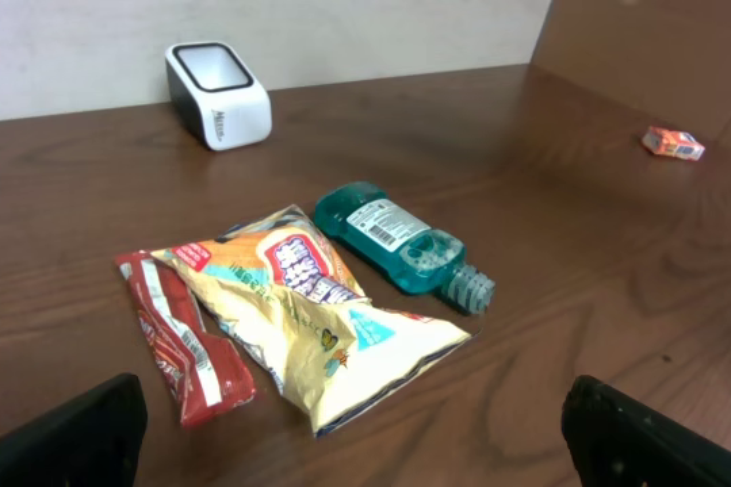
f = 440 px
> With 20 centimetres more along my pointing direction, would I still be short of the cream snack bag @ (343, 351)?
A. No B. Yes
A
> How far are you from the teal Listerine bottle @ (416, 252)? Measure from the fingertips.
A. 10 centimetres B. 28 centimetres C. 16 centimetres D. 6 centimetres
B
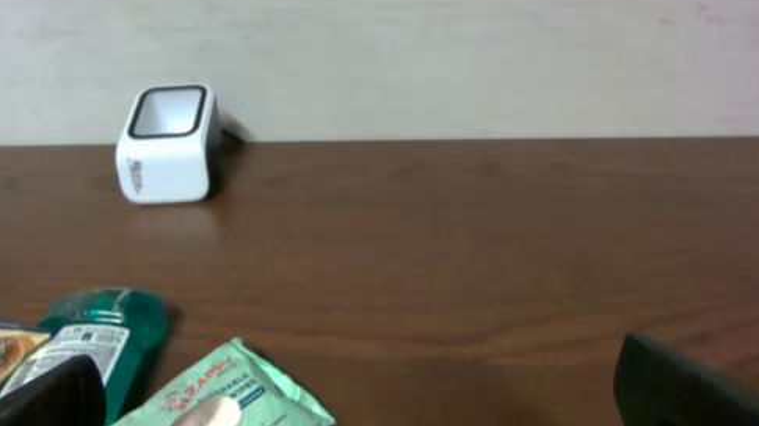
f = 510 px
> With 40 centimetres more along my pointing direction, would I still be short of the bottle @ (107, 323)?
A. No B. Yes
A
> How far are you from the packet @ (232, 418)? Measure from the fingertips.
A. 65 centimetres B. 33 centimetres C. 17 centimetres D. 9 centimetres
C
